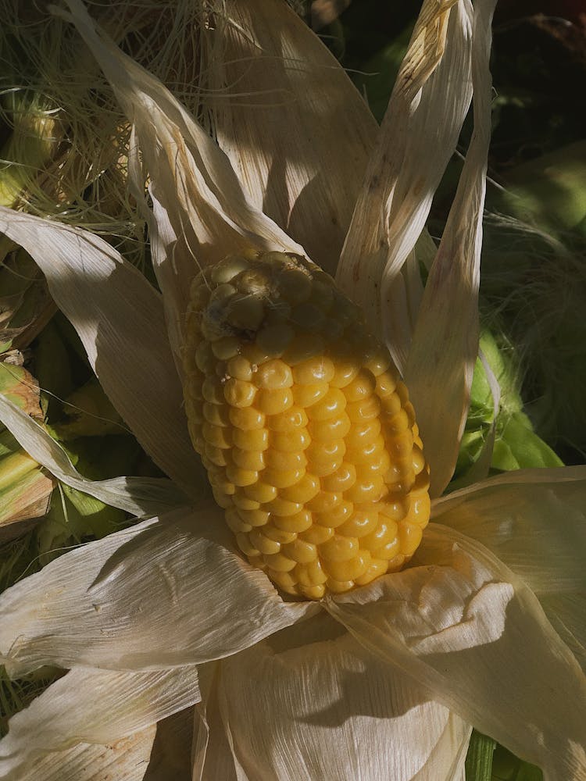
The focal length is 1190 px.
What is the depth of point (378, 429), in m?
0.303
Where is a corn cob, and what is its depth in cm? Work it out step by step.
Location: (302, 426)
Opposite edges: (237, 258), (361, 583)
Size in pixels = sqrt((361 - 237)^2 + (583 - 258)^2) = 348 px
Physical size ≈ 8.8 cm
Depth = focal length * physical size / size in pixels = 1190 * 8.8 / 348 = 30.1 cm
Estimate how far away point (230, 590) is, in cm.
31.2
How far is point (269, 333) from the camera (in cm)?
29.2
